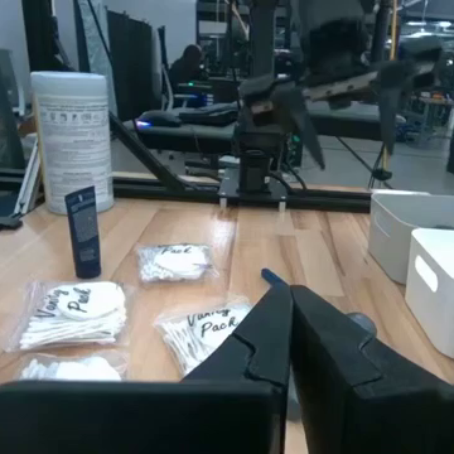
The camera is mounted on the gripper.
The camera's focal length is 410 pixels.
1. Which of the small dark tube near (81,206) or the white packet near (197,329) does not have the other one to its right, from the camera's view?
the white packet
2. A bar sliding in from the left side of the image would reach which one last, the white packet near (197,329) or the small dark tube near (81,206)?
the white packet
